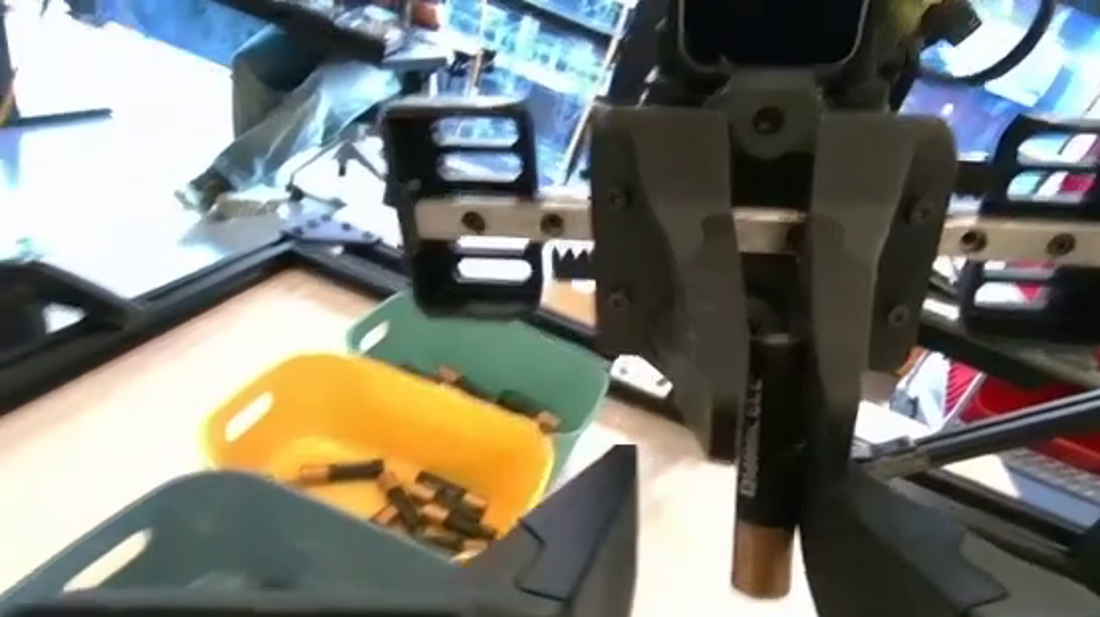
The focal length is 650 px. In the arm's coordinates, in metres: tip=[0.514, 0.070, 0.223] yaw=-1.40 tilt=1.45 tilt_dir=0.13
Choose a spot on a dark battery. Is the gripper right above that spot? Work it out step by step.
Dark battery: at (765, 467)
Where the gripper would land: (700, 475)
Offset right in the picture ≈ 0.006 m
Offset up in the picture ≈ -0.008 m
Picture right, in the arm's axes = (cos(yaw), sin(yaw)) = (cos(-1.40), sin(-1.40)) = (0.170, -0.985)
Picture up, in the arm's axes = (-sin(yaw), cos(yaw)) = (0.985, 0.170)
Move = offset right × picture right + offset up × picture up = 0.006 × (0.170, -0.985) + (-0.008) × (0.985, 0.170) = (-0.007, -0.007) m
Goal = tip + move = (0.514, 0.070) + (-0.007, -0.007) = (0.507, 0.063) m
Distance to move = √((-0.007)² + (-0.007)²) = 0.010 m
Lined up (within 0.02 m)? 0.010 < 0.02, so yes
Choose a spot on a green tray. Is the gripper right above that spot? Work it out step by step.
Green tray: at (527, 377)
Where the gripper would land: (700, 475)
Offset right in the picture ≈ -0.038 m
Offset up in the picture ≈ 0.315 m
Picture right, in the arm's axes = (cos(yaw), sin(yaw)) = (cos(-1.40), sin(-1.40)) = (0.170, -0.985)
Picture up, in the arm's axes = (-sin(yaw), cos(yaw)) = (0.985, 0.170)
Move = offset right × picture right + offset up × picture up = -0.038 × (0.170, -0.985) + 0.315 × (0.985, 0.170) = (0.304, 0.091) m
Goal = tip + move = (0.514, 0.070) + (0.304, 0.091) = (0.818, 0.161) m
Distance to move = √(0.304² + 0.091²) = 0.317 m
Lined up (within 0.02 m)? 0.317 ≥ 0.02, so no
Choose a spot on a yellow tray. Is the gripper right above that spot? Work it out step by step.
Yellow tray: at (380, 447)
Where the gripper would land: (700, 475)
Offset right in the picture ≈ -0.107 m
Offset up in the picture ≈ 0.225 m
Picture right, in the arm's axes = (cos(yaw), sin(yaw)) = (cos(-1.40), sin(-1.40)) = (0.170, -0.985)
Picture up, in the arm's axes = (-sin(yaw), cos(yaw)) = (0.985, 0.170)
Move = offset right × picture right + offset up × picture up = -0.107 × (0.170, -0.985) + 0.225 × (0.985, 0.170) = (0.203, 0.144) m
Goal = tip + move = (0.514, 0.070) + (0.203, 0.144) = (0.717, 0.214) m
Distance to move = √(0.203² + 0.144²) = 0.249 m
Lined up (within 0.02 m)? 0.249 ≥ 0.02, so no
